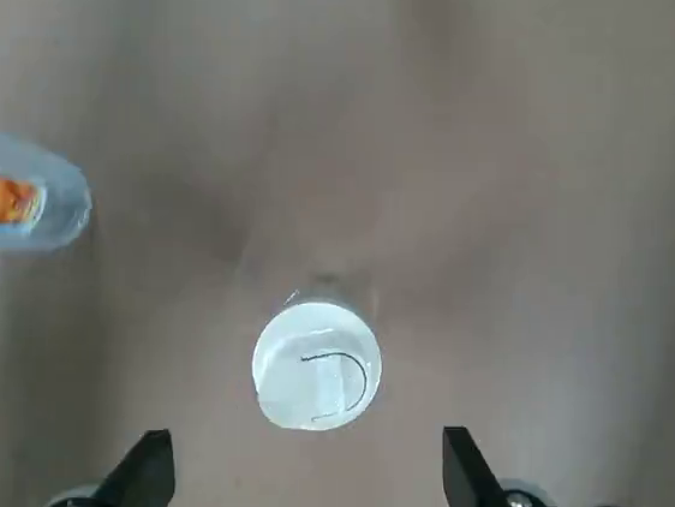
Guess how far point x=130, y=111 is from the lens. (Unit: cm) Answer in a sentence.
Answer: The scene depth at point x=130, y=111 is 42.5 centimetres.
Quick sanity check: the white cap at x=314, y=377 more than 30 centimetres out from the camera? (Y/N)
Answer: N
How much distance lies between point x=368, y=298 and point x=91, y=269, point to point? (Unit: cm) Answer in a sentence.
Answer: The distance from point x=368, y=298 to point x=91, y=269 is 25.5 centimetres.
Compute the depth of point x=368, y=298 in camera coordinates. (Unit: cm) Answer in a sentence.
Answer: Point x=368, y=298 lies at roughly 43.3 centimetres from the camera.
